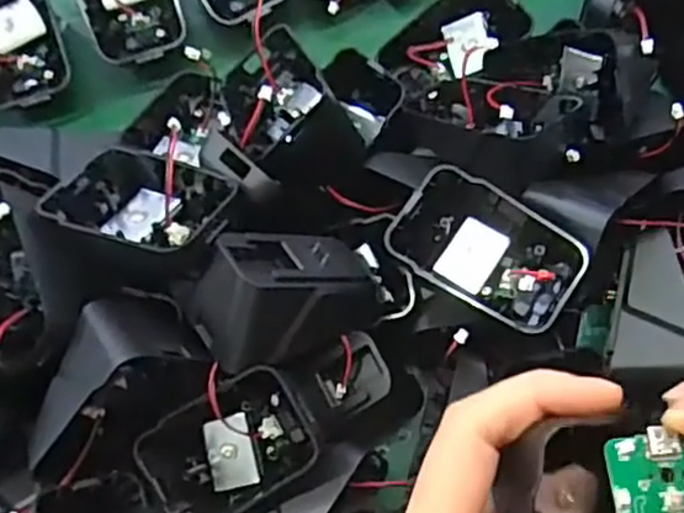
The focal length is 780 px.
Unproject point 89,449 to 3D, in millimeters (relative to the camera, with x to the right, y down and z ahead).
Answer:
(-93, 73, 308)

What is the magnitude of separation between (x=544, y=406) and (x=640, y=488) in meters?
0.033

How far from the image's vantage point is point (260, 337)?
0.962 ft

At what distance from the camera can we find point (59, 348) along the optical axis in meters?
0.301

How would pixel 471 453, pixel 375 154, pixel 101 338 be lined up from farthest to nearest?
pixel 375 154
pixel 101 338
pixel 471 453

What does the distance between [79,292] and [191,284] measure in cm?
4.0

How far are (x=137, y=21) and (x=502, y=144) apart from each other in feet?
0.697

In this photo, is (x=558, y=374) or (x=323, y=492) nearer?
(x=558, y=374)

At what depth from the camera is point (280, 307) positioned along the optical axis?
29.1 cm

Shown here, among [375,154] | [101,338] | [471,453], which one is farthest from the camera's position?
[375,154]

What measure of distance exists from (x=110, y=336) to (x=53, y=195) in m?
0.066

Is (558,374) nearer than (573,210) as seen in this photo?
Yes

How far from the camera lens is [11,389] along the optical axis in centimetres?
30.1

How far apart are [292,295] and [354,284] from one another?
0.029 metres

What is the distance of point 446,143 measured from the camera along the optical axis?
1.114ft

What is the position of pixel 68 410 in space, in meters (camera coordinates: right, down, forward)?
(-0.093, 0.054, 0.285)

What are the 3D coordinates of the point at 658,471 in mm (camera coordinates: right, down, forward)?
(84, 57, 195)

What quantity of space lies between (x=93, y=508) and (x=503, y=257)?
7.01 inches

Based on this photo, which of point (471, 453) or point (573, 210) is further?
point (573, 210)

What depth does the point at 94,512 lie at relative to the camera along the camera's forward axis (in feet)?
0.968

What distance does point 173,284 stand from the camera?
317 mm

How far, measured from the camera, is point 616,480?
19.5cm

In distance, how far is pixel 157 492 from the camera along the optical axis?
30.8cm
